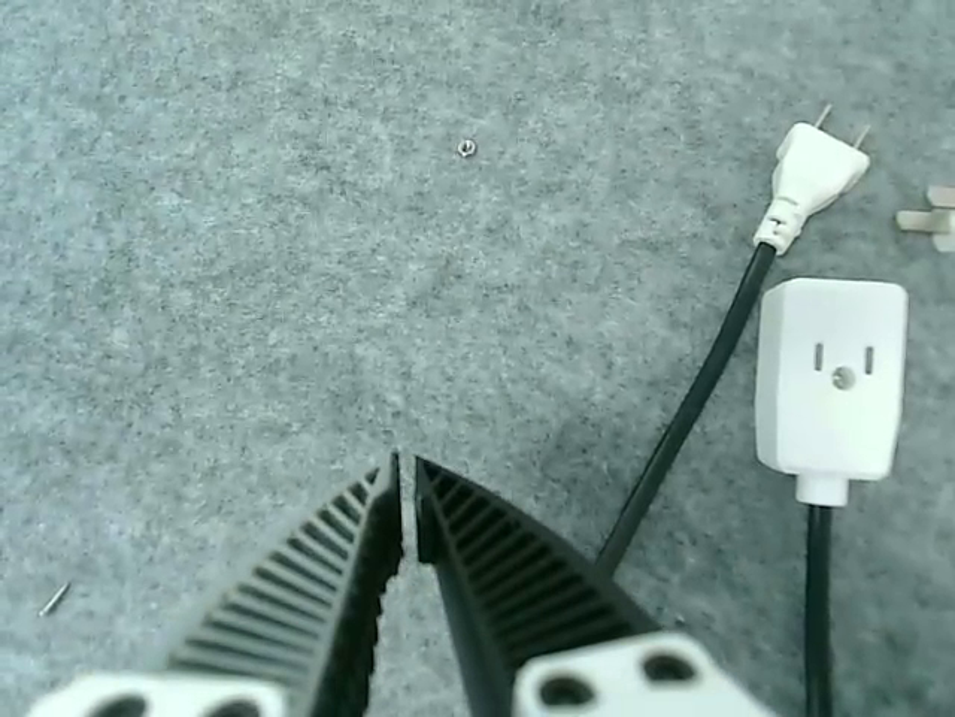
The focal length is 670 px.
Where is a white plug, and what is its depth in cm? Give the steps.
Location: (830, 369)
Edges: (823, 503), (835, 280)
Span in the image = sqrt((835 - 823)^2 + (503 - 280)^2) = 223 px
Real span ≈ 5.6 cm
Distance from the camera = focal length * real span / span in the image = 670 * 5.6 / 223 = 16.8 cm
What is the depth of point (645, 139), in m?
0.21
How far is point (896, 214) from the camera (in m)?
0.20
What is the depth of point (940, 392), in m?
0.19
